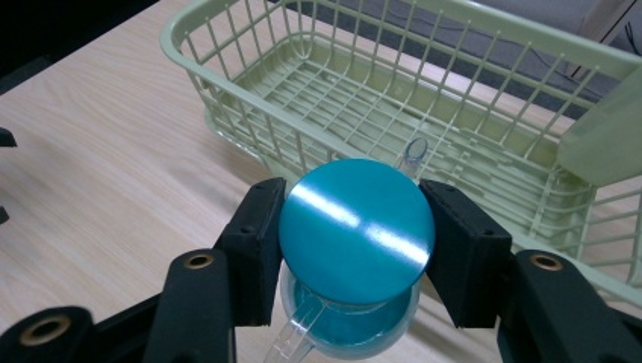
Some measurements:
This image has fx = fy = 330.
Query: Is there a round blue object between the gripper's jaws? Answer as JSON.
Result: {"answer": "yes"}
Query: How far off is the spot at pixel (x=356, y=227) from whoever took this picture? No need to be exact. Answer in a sentence.
Result: It's roughly 8cm from the lens.
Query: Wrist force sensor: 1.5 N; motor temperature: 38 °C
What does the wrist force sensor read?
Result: The wrist force sensor reads 1.5 N.
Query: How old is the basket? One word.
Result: Unknown
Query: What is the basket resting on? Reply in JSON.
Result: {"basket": "on the wooden-looking table"}
